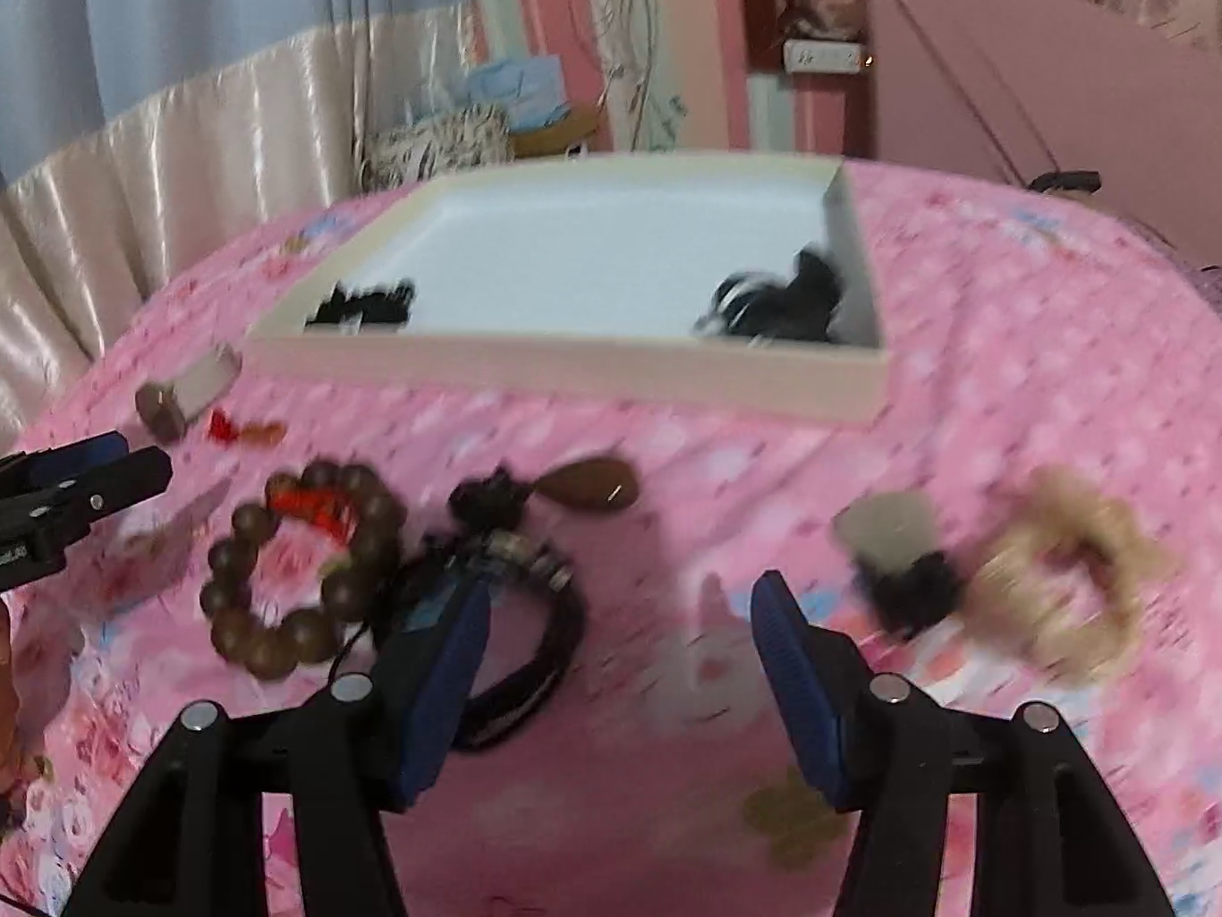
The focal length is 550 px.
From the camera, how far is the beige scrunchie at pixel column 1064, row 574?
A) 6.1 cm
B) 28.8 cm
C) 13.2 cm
C
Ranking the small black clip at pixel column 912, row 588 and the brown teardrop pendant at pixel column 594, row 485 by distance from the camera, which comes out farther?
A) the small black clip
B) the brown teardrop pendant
B
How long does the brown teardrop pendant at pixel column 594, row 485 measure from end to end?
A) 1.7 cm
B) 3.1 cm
B
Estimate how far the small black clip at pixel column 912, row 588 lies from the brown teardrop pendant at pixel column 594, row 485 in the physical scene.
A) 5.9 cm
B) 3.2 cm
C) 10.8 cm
C
